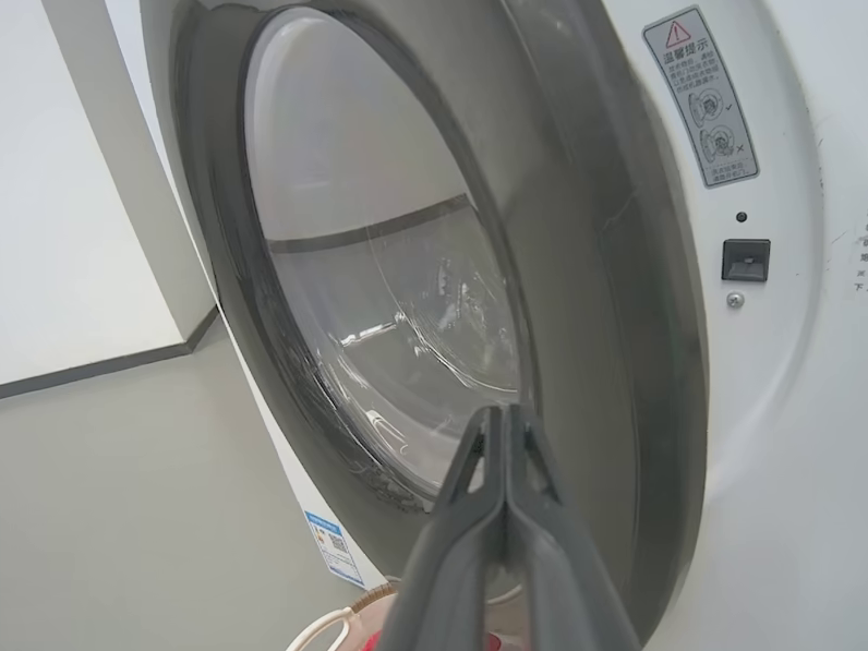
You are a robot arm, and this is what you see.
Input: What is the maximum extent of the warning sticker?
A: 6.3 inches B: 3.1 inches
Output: B
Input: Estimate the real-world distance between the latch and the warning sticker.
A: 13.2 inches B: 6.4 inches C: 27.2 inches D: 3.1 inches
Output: D
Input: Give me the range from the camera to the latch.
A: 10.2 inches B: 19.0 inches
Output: A
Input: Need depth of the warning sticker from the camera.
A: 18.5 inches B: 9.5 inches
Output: B
